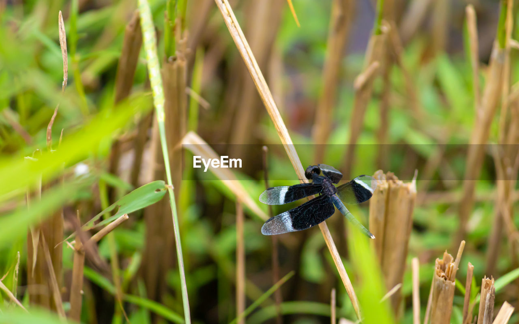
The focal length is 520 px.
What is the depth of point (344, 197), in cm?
25.2
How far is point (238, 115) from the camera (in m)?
0.395
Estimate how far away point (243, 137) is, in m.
0.386
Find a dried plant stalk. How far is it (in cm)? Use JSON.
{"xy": [482, 131], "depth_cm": 28.2}
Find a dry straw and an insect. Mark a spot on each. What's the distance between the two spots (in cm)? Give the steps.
Dry straw: pixel (392, 227), depth ≈ 23.1 cm
Insect: pixel (318, 203), depth ≈ 24.1 cm
Offset in the image plane ≈ 3.3 cm
Depth offset = 24.1 − 23.1 = 1.0 cm
Straight-line distance = √(offset in the image plane² + depth offset²) = √(3.3² + 1.0²) = 3.4 cm
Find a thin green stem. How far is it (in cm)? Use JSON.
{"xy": [196, 90], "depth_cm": 33.4}
